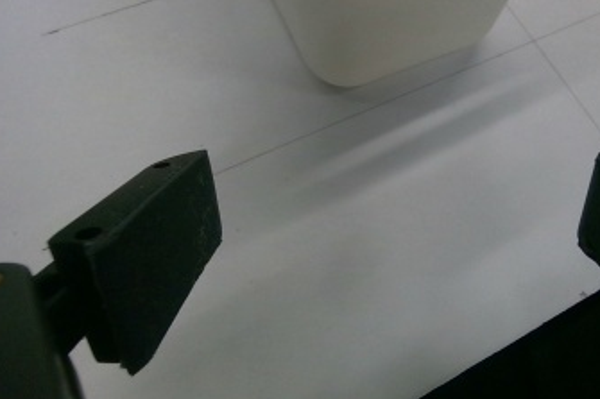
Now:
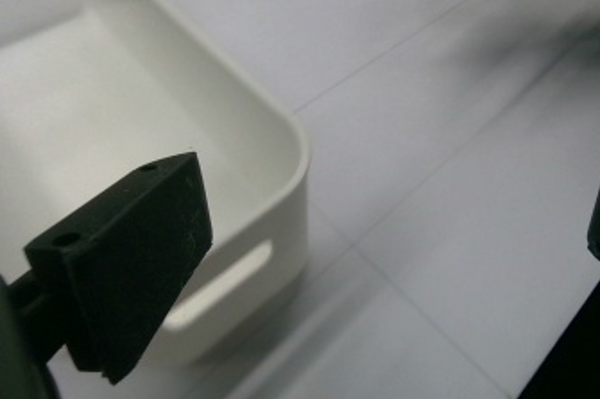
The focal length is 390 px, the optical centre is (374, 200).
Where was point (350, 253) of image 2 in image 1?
[529, 46]
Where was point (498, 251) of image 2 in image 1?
out of view
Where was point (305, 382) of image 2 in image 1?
[459, 150]
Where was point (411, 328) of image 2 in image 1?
[582, 137]
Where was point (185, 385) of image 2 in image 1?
[336, 114]
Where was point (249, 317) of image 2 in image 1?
[411, 74]
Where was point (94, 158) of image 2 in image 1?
out of view
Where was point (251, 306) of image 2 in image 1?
[429, 49]
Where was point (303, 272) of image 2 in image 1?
[475, 48]
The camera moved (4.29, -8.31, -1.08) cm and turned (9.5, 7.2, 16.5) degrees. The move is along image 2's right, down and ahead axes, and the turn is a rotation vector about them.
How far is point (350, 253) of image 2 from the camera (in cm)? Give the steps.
In image 1: (529, 46)
Lens distortion: small
Corrected for the turn = (529, 46) rotated by (-9.5, -7.2, -16.5) degrees = (432, 93)
Disparity in y = 93 - 253 = -160 px
Pixels from centre = 93 - 200 = -107 px
Depth = (focal length * move down - pixels from centre * move ahead) / disparity = (390 * (-8.31) - (-107) * (-1.08)) / (-160) = (-3240.9 - 115.56) / (-160) = -3356.46 / (-160) = 21.0 cm
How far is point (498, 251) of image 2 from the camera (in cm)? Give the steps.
In image 1: out of view, so can't triangulate
Depth by eye ≈ 21.5 cm
